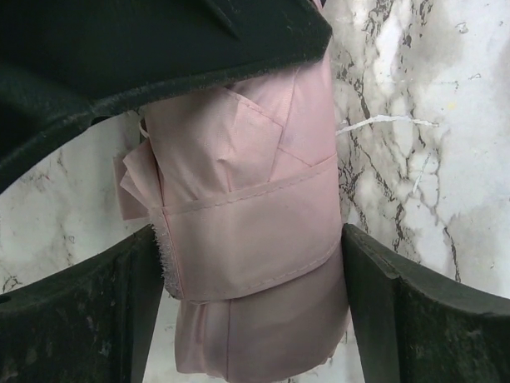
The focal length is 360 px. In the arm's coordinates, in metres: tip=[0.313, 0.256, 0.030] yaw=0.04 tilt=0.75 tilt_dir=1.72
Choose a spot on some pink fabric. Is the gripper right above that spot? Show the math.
Pink fabric: at (228, 175)
Spot straight below the gripper: (253, 231)
Offset right in the image ≈ -0.001 m
Offset up in the image ≈ 0.027 m
Image right, in the arm's axes = (cos(yaw), sin(yaw)) = (cos(0.04), sin(0.04)) = (0.999, 0.040)
Image up, in the arm's axes = (-sin(yaw), cos(yaw)) = (-0.040, 0.999)
Move = offset right × image right + offset up × image up = -0.001 × (0.999, 0.040) + 0.027 × (-0.040, 0.999) = (-0.002, 0.027) m
Goal = tip + move = (0.313, 0.256) + (-0.002, 0.027) = (0.311, 0.283) m
Length of the move = √((-0.002)² + 0.027²) = 0.027 m
Lined up (within 0.02 m)? 0.027 ≥ 0.02, so no
